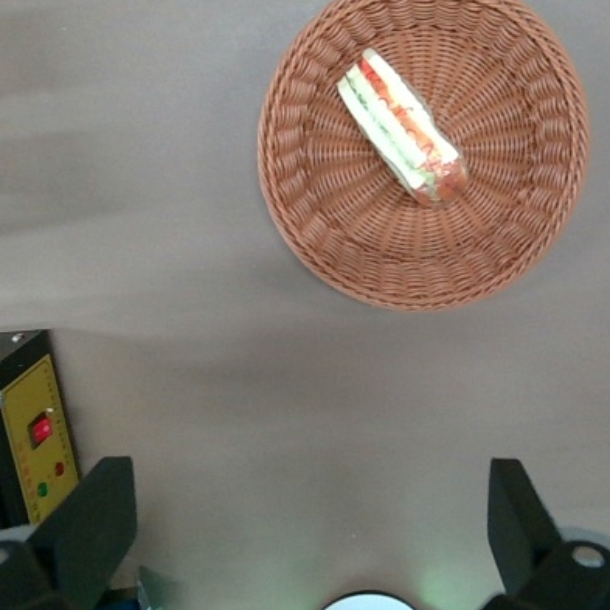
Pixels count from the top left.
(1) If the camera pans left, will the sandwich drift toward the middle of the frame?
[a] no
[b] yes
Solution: a
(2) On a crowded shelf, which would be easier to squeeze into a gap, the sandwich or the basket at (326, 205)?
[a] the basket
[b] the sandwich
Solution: b
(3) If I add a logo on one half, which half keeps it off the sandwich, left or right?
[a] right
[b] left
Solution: b
